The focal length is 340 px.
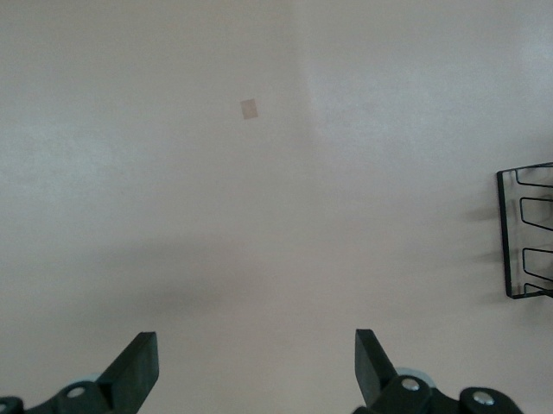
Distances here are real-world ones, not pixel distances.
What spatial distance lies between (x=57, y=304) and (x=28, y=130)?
29.8 centimetres

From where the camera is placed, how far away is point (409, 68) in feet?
1.781

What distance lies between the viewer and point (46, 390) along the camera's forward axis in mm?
594

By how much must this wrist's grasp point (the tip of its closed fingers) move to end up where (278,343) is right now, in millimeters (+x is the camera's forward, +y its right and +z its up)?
(427, 9, -174)

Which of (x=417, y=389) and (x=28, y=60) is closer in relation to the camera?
(x=417, y=389)

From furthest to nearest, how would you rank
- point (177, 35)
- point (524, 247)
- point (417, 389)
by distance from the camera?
1. point (524, 247)
2. point (177, 35)
3. point (417, 389)

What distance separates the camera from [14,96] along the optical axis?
53.7 cm

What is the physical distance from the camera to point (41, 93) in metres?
0.537

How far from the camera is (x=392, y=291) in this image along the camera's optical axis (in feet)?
1.918

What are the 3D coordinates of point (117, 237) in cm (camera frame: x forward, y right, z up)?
(56.6, -27.4, -4.6)

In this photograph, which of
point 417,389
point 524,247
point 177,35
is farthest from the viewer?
point 524,247

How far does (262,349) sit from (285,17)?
1.840ft

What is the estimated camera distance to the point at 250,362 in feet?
1.951

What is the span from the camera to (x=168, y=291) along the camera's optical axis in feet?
1.896

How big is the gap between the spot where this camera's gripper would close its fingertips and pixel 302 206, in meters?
0.410

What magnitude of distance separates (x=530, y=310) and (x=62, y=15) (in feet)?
3.057

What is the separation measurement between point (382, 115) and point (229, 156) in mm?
261

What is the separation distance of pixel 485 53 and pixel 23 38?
74.1 centimetres

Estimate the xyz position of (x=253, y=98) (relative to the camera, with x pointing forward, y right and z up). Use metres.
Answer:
(0.544, -0.042, 0.183)

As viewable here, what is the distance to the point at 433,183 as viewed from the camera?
1.853 ft

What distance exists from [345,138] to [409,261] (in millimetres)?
240

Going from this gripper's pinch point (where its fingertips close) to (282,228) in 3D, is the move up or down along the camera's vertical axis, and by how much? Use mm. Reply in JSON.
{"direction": "up", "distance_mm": 31}

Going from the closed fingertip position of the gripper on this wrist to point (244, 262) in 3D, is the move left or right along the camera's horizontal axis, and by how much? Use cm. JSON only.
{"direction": "left", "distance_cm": 4.8}

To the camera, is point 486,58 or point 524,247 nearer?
point 486,58

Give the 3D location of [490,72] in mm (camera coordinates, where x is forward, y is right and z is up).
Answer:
(546, 347, 229)

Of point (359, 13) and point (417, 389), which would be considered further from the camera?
point (359, 13)

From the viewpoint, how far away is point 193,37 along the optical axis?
53.2 centimetres
